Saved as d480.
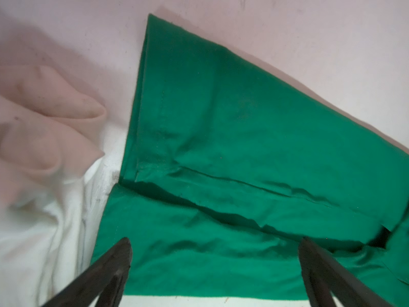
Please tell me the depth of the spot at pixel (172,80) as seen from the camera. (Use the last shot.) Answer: 13.2 centimetres
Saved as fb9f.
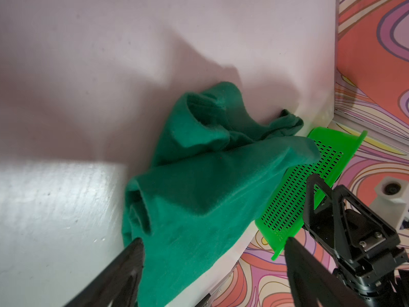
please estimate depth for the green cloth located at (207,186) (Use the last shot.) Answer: 10.6 centimetres
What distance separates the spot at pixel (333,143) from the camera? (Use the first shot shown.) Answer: 18.1 centimetres
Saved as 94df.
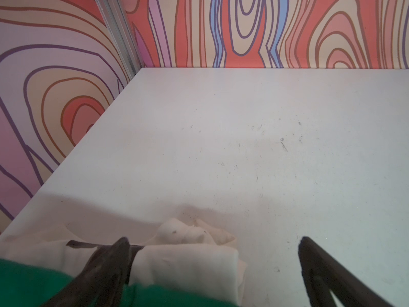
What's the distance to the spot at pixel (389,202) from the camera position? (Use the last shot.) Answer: 16.6 centimetres
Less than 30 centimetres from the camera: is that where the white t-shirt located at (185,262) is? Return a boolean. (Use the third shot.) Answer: true
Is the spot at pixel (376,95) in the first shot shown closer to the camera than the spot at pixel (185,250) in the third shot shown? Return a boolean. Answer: false
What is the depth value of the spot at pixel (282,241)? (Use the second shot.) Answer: 41.0 centimetres
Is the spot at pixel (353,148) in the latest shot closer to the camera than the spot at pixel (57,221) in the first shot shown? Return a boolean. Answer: false
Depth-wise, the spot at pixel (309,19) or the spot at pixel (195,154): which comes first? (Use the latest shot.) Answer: the spot at pixel (195,154)
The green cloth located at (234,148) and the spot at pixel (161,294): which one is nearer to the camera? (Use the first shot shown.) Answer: the green cloth located at (234,148)
